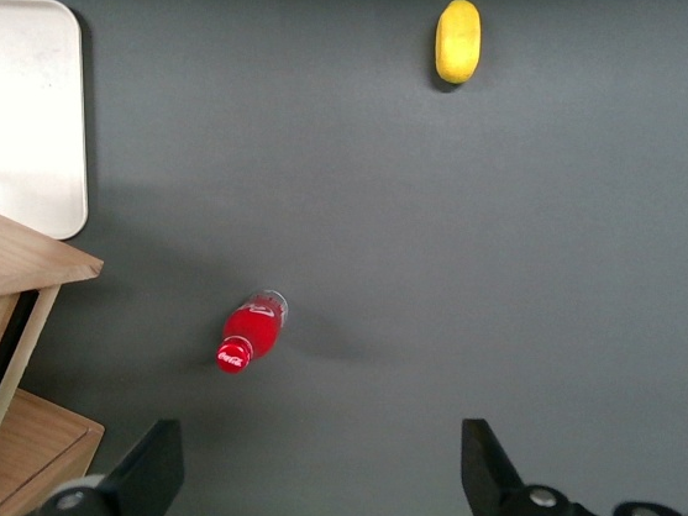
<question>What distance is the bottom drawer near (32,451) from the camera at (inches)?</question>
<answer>The camera is 20.3 in from the bottom drawer near (32,451).</answer>
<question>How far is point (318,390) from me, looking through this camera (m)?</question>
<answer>0.605 m, roughly.</answer>
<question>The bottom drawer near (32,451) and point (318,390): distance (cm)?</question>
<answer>roughly 32.5 cm</answer>
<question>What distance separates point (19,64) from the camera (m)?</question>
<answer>Somewhere near 0.554 m.</answer>
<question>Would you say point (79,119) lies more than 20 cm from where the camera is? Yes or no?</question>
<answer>yes</answer>
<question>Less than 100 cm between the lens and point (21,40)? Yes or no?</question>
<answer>yes</answer>
